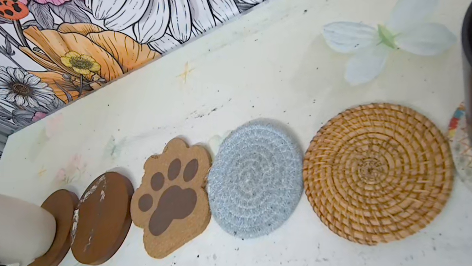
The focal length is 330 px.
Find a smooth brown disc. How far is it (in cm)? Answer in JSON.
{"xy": [60, 232], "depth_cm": 45.0}
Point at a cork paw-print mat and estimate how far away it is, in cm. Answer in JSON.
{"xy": [171, 205], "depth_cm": 35.8}
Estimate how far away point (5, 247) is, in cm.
39.4
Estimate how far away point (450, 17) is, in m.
0.27
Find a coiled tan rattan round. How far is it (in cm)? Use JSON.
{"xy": [376, 174], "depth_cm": 25.1}
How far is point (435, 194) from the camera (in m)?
0.22
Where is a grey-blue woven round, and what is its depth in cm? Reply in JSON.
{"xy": [255, 179], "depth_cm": 31.0}
